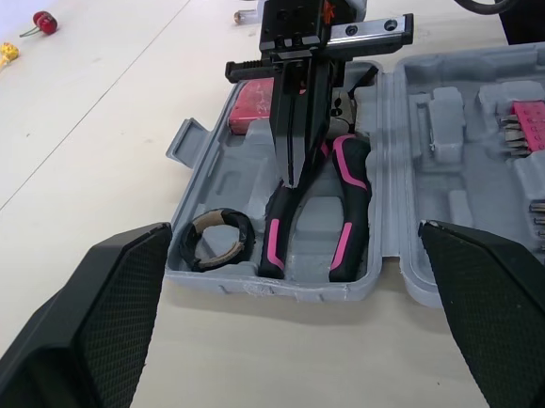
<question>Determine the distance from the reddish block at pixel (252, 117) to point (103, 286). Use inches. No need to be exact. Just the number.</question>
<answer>9</answer>
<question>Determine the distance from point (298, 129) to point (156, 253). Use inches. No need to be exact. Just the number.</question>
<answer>5</answer>
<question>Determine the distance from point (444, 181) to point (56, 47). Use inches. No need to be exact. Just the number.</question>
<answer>24</answer>
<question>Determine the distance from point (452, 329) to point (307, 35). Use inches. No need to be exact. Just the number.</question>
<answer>6</answer>
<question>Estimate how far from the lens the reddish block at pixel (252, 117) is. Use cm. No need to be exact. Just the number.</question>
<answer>28</answer>
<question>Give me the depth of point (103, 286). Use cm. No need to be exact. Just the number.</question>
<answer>6</answer>
